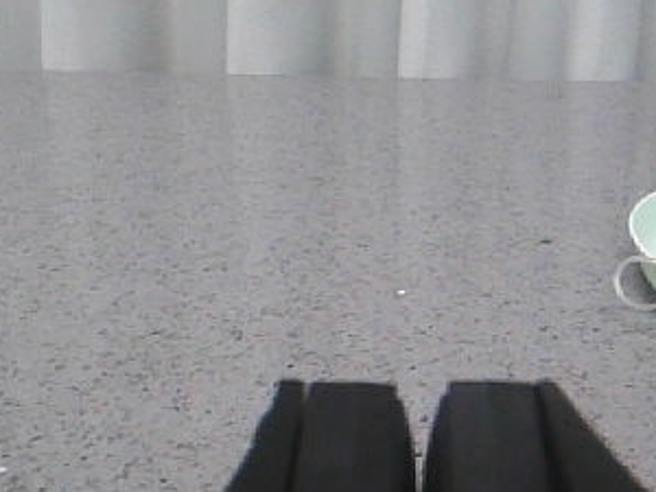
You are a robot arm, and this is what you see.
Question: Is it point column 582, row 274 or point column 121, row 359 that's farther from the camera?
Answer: point column 582, row 274

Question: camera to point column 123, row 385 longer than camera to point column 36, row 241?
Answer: nope

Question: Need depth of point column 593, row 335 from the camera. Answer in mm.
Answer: 383 mm

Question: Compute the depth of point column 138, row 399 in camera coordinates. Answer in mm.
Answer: 345 mm

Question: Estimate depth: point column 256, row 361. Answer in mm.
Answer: 367 mm

